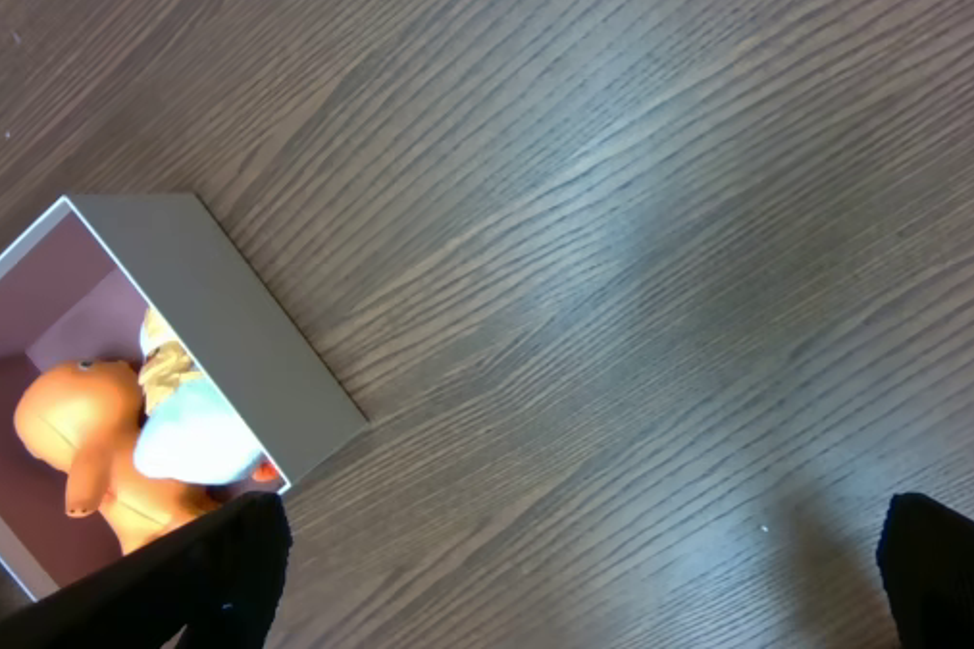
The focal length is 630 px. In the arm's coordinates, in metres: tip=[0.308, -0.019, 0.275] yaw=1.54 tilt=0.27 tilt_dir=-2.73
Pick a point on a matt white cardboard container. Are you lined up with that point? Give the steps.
Matt white cardboard container: at (114, 255)
Where the gripper would land: (633, 272)
Gap right in the image ~ -0.266 m
Gap up in the image ~ 0.014 m
Image right, in the arm's axes = (cos(yaw), sin(yaw)) = (cos(1.54), sin(1.54)) = (0.031, 1.000)
Image up, in the arm's axes = (-sin(yaw), cos(yaw)) = (-1.000, 0.031)
Move = gap right * image right + gap up * image up = -0.266 * (0.031, 1.000) + 0.014 * (-1.000, 0.031) = (-0.022, -0.266) m
Goal = tip + move = (0.308, -0.019) + (-0.022, -0.266) = (0.286, -0.285) m
Length of the move = sqrt((-0.022)**2 + (-0.266)**2) = 0.267 m
Lined up (within 0.02 m)? 0.267 >= 0.02, so no
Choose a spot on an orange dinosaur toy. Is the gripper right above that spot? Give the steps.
Orange dinosaur toy: at (76, 411)
Where the gripper would land: (633, 272)
Gap right in the image ~ -0.343 m
Gap up in the image ~ -0.091 m
Image right, in the arm's axes = (cos(yaw), sin(yaw)) = (cos(1.54), sin(1.54)) = (0.031, 1.000)
Image up, in the arm's axes = (-sin(yaw), cos(yaw)) = (-1.000, 0.031)
Move = gap right * image right + gap up * image up = -0.343 * (0.031, 1.000) + (-0.091) * (-1.000, 0.031) = (0.080, -0.346) m
Goal = tip + move = (0.308, -0.019) + (0.080, -0.346) = (0.388, -0.365) m
Length of the move = sqrt(0.080**2 + (-0.346)**2) = 0.355 m
Lined up (within 0.02 m)? 0.355 >= 0.02, so no
